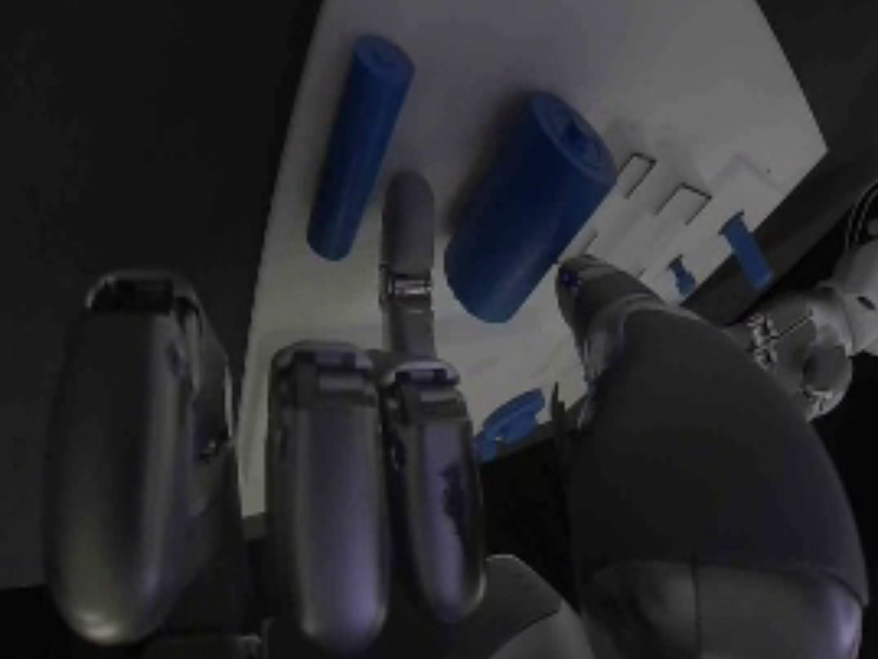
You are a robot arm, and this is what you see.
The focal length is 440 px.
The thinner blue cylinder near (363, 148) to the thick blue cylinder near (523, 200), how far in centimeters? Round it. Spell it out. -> Four centimetres
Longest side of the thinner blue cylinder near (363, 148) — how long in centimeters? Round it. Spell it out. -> Five centimetres
